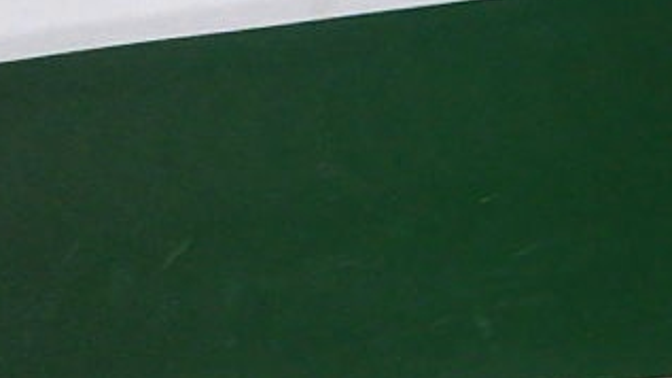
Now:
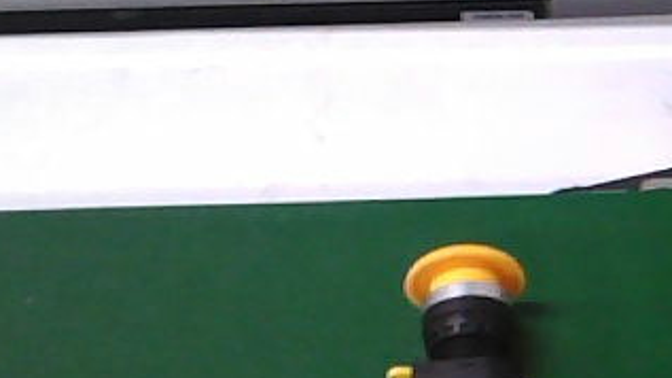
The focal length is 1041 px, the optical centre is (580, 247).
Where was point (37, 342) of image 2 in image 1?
[131, 181]
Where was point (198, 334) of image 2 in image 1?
[282, 160]
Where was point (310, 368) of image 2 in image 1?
[395, 185]
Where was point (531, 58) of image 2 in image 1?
out of view
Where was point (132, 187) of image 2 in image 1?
[189, 5]
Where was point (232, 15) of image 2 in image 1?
out of view
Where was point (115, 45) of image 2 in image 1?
out of view
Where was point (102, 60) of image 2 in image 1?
out of view
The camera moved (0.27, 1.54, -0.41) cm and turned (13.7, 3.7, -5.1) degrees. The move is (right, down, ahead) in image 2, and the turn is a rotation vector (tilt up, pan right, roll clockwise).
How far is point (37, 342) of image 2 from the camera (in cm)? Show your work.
In image 1: (131, 181)
Lens distortion: small
Corrected for the turn = (131, 181) rotated by (-13.7, -3.7, 5.1) degrees = (41, 389)
Parallax in y = 389 - 342 = 47 px
Pixels from centre = 389 - 247 = 142 px
Depth = (focal length * move down - pixels from centre * move ahead) / parallax = (1041 * 1.54 - 142 * (-0.41)) / 47 = (1603.14 - (-58.22)) / 47 = 1661.36 / 47 = 35.3 cm
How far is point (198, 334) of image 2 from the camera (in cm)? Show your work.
In image 1: (282, 160)
Lens distortion: small
Corrected for the turn = (282, 160) rotated by (-13.7, -3.7, 5.1) degrees = (204, 381)
Parallax in y = 381 - 334 = 47 px
Pixels from centre = 381 - 247 = 134 px
Depth = (focal length * move down - pixels from centre * move ahead) / parallax = (1041 * 1.54 - 134 * (-0.41)) / 47 = (1603.14 - (-54.94)) / 47 = 1658.08 / 47 = 35.3 cm
